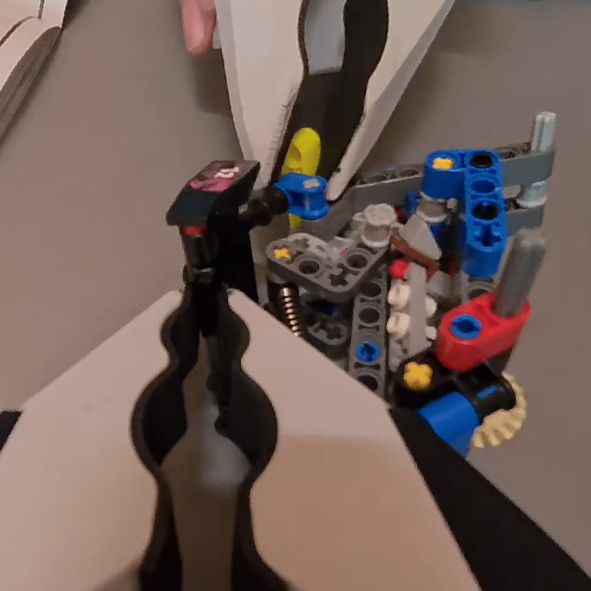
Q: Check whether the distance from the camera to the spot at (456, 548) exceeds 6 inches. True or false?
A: False
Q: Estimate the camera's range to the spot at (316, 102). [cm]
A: Around 23.3 centimetres
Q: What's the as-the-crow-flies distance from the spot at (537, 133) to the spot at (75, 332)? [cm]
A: Around 13.1 centimetres
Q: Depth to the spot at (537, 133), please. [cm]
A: Around 16.8 centimetres
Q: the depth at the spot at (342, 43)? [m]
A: Around 0.188 metres
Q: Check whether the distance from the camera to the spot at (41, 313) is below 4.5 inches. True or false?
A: False
